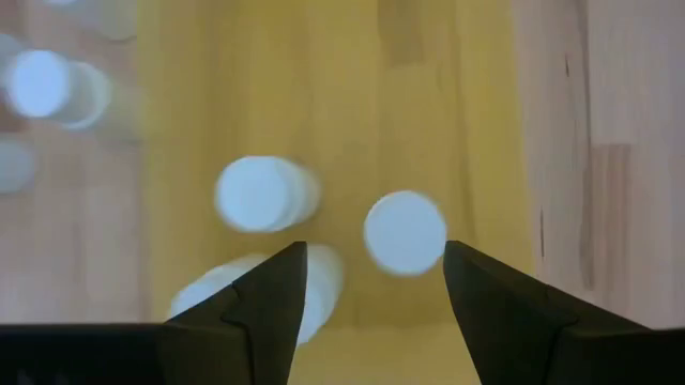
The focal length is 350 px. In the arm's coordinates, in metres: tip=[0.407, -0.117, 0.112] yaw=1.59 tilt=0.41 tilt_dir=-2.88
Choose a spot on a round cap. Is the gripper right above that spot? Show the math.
Round cap: at (405, 228)
Where the gripper would land: (378, 239)
Gap right in the picture: about 0.012 m
Gap up in the picture: about 0.005 m
Picture right, in the arm's axes = (cos(yaw), sin(yaw)) = (cos(1.59), sin(1.59)) = (-0.019, 1.000)
Picture up, in the arm's axes = (-sin(yaw), cos(yaw)) = (-1.000, -0.019)
Move = gap right * picture right + gap up * picture up = 0.012 * (-0.019, 1.000) + 0.005 * (-1.000, -0.019) = (-0.005, 0.012) m
Goal = tip + move = (0.407, -0.117) + (-0.005, 0.012) = (0.402, -0.105) m
Length of the move = sqrt((-0.005)^2 + 0.012^2) = 0.013 m
Lined up (within 0.02 m)? 0.013 < 0.02, so yes
